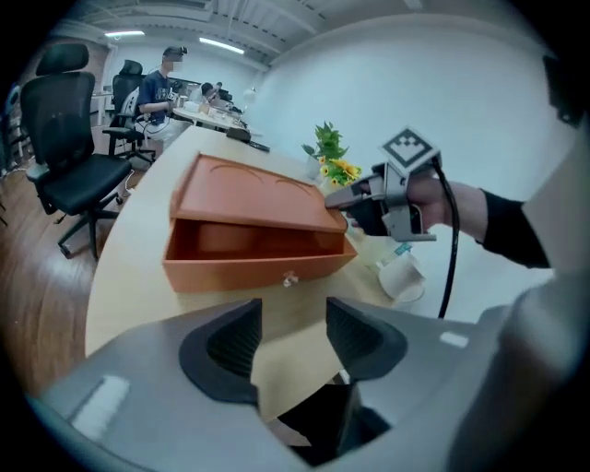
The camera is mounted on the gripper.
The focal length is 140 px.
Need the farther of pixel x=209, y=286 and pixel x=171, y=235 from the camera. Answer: pixel x=209, y=286
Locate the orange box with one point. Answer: x=249, y=264
